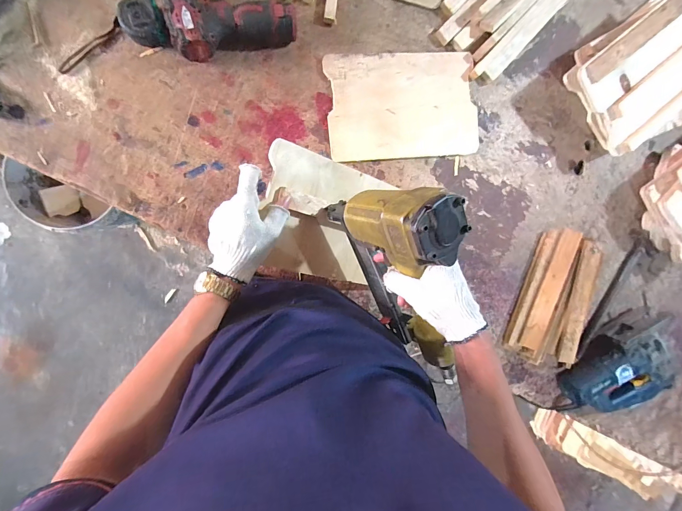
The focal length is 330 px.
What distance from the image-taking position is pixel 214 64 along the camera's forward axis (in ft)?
1.787

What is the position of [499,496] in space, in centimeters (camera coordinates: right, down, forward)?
(11.7, 17.8, 24.2)

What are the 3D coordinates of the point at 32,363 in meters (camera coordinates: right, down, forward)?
(-1.092, 0.383, 1.164)

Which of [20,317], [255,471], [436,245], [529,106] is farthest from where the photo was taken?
[20,317]

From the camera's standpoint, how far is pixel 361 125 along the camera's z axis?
593 millimetres

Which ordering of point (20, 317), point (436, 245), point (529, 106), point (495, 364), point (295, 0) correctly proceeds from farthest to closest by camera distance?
point (20, 317) > point (529, 106) > point (295, 0) > point (495, 364) > point (436, 245)

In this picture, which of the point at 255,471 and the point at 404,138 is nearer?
the point at 255,471

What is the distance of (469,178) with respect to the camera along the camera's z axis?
646mm

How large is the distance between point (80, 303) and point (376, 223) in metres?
1.270

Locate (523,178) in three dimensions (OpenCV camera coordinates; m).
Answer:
(0.369, -0.157, 0.665)

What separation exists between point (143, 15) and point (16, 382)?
129.4cm

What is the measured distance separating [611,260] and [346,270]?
59.4 centimetres

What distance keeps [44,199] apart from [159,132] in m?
0.652

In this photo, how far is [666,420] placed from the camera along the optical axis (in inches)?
30.88

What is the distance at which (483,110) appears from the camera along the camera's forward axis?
64.3 centimetres

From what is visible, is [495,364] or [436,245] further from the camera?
[495,364]

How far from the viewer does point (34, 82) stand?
0.496m

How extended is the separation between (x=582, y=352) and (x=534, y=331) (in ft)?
0.446

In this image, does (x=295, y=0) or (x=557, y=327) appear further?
(x=557, y=327)

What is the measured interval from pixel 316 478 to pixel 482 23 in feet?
2.423

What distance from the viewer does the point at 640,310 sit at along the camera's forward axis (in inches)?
27.13

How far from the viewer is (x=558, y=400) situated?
0.706 metres

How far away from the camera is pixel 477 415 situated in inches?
14.97
